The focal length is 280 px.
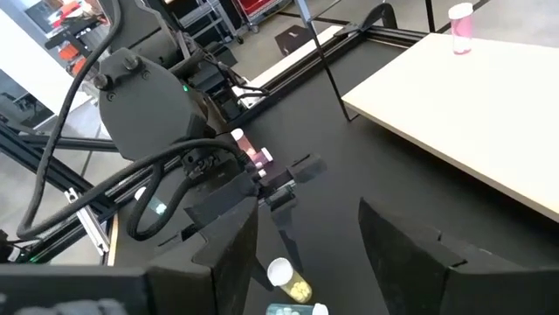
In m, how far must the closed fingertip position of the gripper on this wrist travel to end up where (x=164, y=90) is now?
0.138

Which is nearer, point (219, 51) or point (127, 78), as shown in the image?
point (127, 78)

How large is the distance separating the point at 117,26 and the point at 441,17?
2.654 metres

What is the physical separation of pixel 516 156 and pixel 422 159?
0.106 meters

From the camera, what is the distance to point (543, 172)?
25.5 centimetres

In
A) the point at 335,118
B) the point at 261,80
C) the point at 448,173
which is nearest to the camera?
the point at 448,173

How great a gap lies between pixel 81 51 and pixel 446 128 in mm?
2583

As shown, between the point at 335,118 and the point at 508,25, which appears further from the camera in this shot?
the point at 508,25

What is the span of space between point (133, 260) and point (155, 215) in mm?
90

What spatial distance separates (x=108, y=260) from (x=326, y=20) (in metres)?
3.444

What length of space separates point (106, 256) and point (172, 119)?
19.16 inches

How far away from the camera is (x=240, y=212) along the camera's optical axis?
0.089 meters

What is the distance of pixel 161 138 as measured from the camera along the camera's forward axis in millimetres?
191

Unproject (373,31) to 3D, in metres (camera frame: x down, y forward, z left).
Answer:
(-0.293, 0.643, -0.213)

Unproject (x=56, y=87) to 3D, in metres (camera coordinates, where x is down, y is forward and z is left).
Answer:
(-1.159, 4.547, 3.659)

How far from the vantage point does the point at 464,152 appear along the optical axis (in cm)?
30.5

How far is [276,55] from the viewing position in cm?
324.1

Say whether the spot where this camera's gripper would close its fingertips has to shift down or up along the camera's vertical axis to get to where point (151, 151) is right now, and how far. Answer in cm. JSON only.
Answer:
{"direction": "up", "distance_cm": 2.3}

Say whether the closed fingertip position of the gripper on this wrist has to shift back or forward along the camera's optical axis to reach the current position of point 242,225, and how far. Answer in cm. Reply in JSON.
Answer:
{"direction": "back", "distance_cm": 3.1}

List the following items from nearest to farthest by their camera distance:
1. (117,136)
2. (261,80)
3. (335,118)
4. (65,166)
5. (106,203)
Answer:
1. (117,136)
2. (335,118)
3. (65,166)
4. (106,203)
5. (261,80)

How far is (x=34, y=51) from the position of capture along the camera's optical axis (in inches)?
165.31

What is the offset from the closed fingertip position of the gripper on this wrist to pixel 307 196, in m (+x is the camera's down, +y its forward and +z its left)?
(0.036, 0.308, -0.030)

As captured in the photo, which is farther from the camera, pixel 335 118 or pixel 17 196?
pixel 17 196

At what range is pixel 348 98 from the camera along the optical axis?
1.495ft

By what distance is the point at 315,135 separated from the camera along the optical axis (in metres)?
0.507

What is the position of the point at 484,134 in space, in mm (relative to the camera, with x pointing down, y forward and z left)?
(-27, 308, -225)

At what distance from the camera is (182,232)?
26.5 cm
